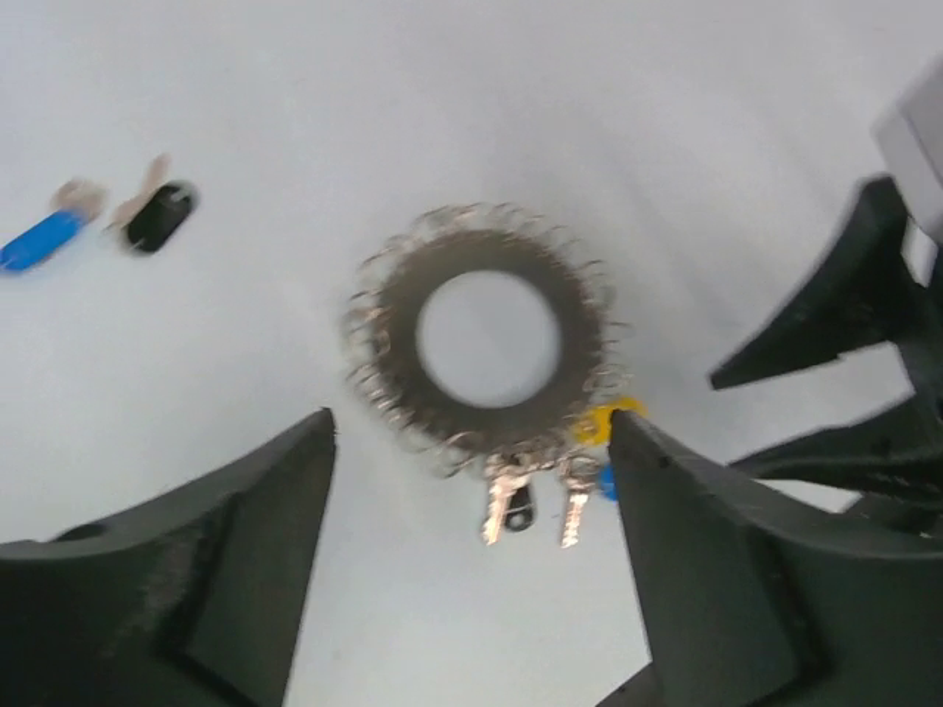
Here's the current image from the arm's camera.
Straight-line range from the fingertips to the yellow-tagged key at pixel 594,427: 8.1 inches.
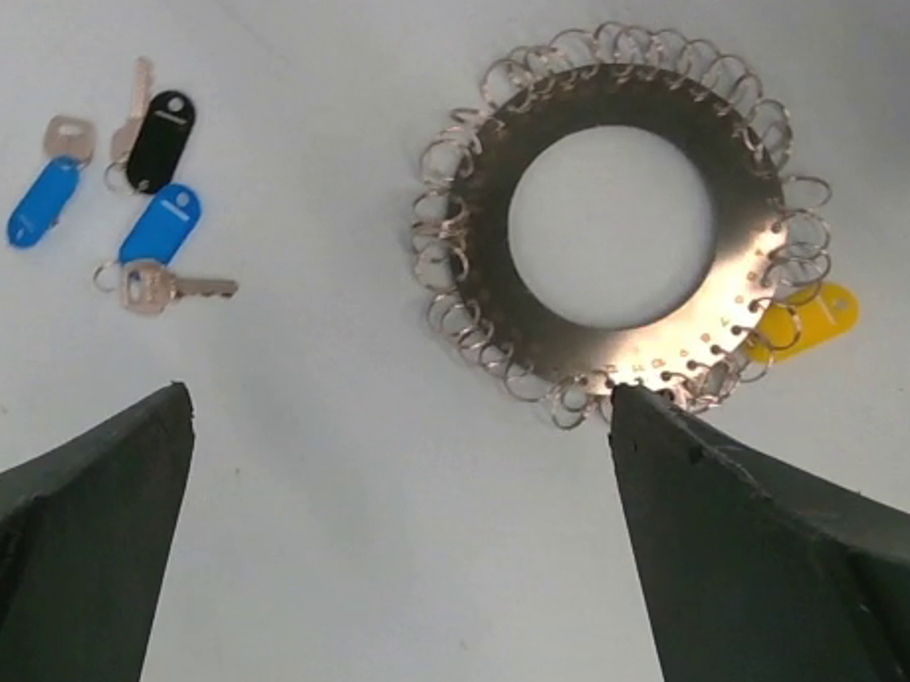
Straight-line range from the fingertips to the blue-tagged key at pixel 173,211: 9.0 inches.
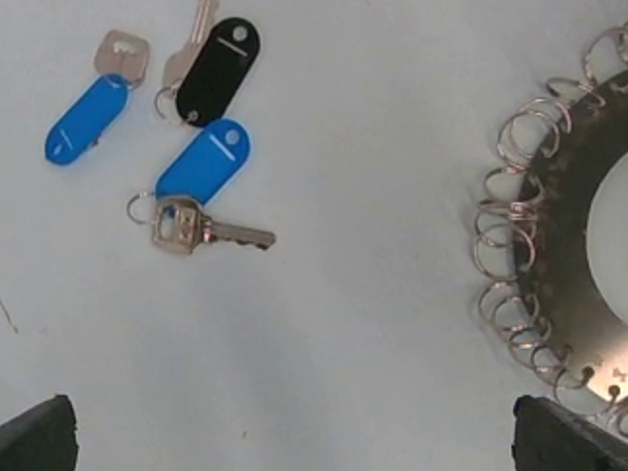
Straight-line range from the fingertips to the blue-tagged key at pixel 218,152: 7.5 inches.
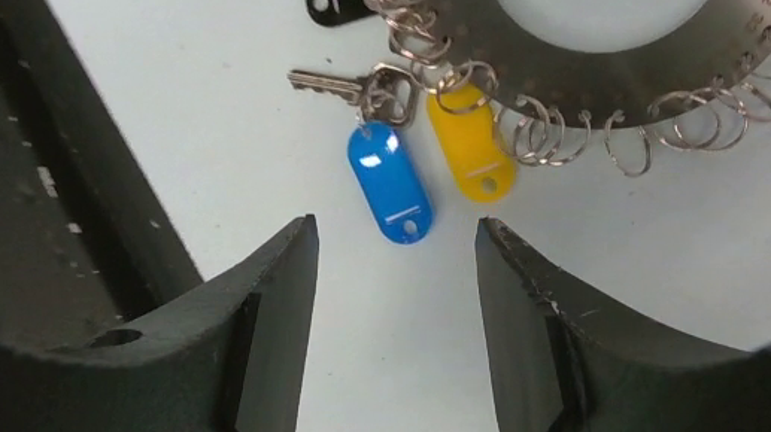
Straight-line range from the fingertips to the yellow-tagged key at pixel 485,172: 2.9 inches.
